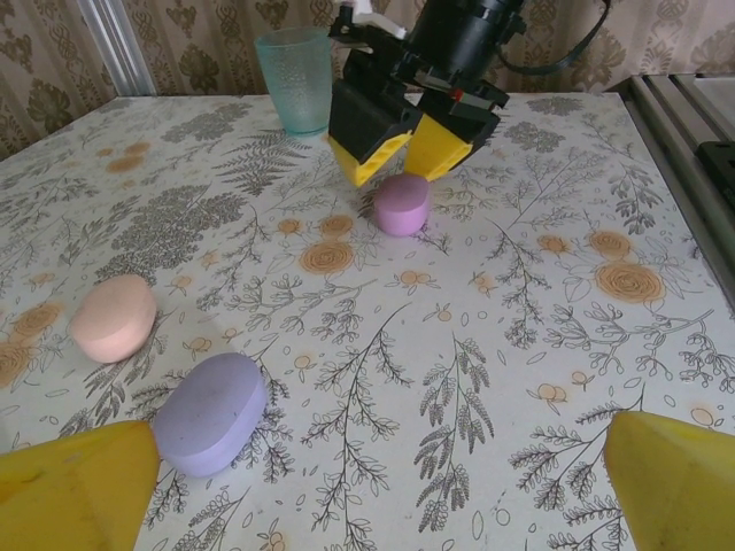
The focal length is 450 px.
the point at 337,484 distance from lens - 0.20 meters
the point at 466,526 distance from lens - 0.18 meters
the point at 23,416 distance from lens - 0.24 meters
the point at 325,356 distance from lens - 0.26 meters
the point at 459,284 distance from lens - 0.30 meters
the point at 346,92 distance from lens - 0.29 meters
